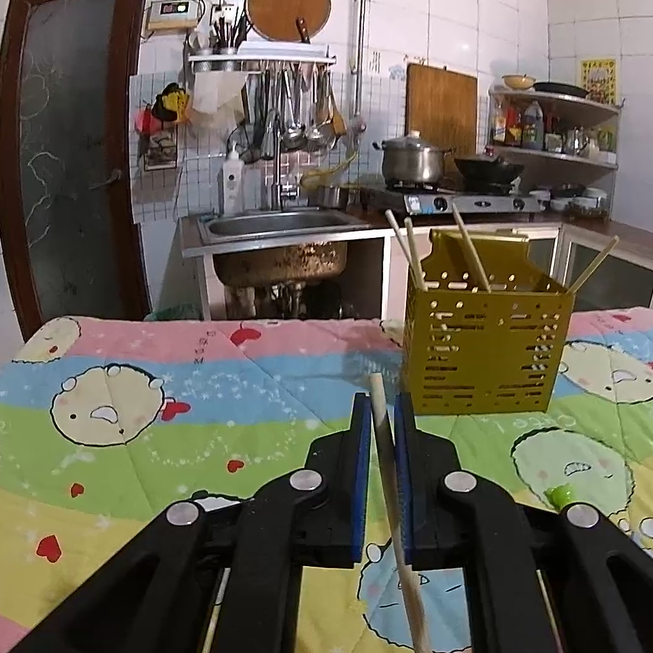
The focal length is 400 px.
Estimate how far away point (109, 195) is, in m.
1.241
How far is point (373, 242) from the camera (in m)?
1.287
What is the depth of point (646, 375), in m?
0.417
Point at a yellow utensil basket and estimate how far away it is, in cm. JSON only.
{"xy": [478, 352], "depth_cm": 35.5}
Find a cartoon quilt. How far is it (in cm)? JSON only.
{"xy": [105, 421], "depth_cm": 31.1}
